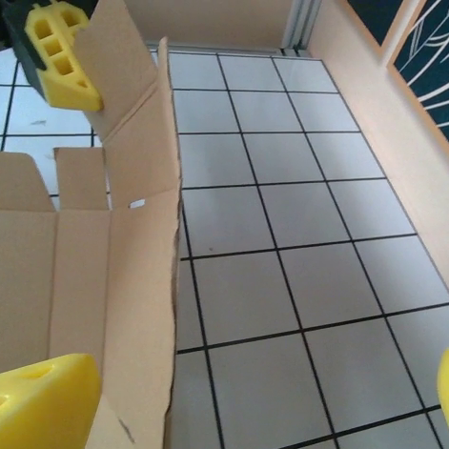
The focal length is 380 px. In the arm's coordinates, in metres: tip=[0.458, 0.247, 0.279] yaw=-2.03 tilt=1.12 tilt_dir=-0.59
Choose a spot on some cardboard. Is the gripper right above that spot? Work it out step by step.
Cardboard: at (77, 278)
Going straight down, the gripper lands: below the picture
Gap right in the picture ≈ -0.105 m
Gap up in the picture ≈ 0.128 m
Picture right, in the arm's axes = (cos(yaw), sin(yaw)) = (cos(-2.03), sin(-2.03)) = (-0.443, -0.896)
Picture up, in the arm's axes = (-sin(yaw), cos(yaw)) = (0.896, -0.443)
Move = gap right · picture right + gap up · picture up = -0.105 · (-0.443, -0.896) + 0.128 · (0.896, -0.443) = (0.161, 0.037) m
Goal = tip + move = (0.458, 0.247) + (0.161, 0.037) = (0.619, 0.284) m
Distance to move = √(0.161² + 0.037²) = 0.165 m
Lined up (within 0.02 m)? 0.165 ≥ 0.02, so no
